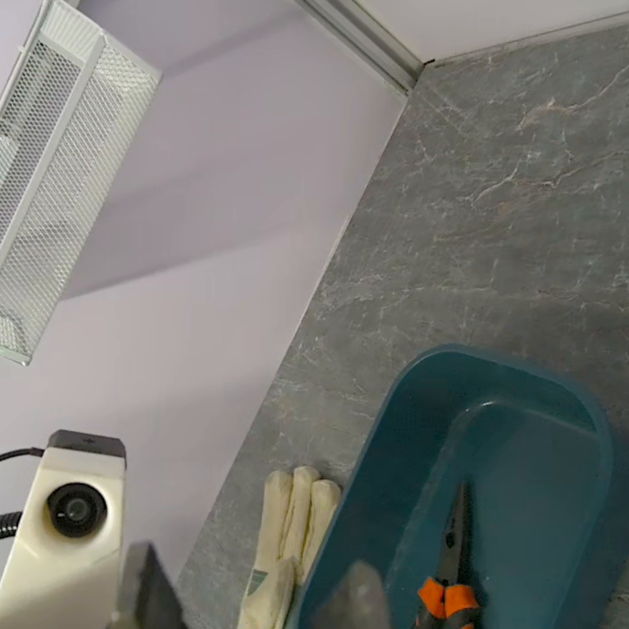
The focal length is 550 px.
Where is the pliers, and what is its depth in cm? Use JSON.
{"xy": [447, 600], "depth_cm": 35.9}
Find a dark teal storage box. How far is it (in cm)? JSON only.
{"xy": [485, 419], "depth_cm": 39.9}
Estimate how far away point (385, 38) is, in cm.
64.0
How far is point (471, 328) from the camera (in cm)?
45.0
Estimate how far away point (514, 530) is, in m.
0.35
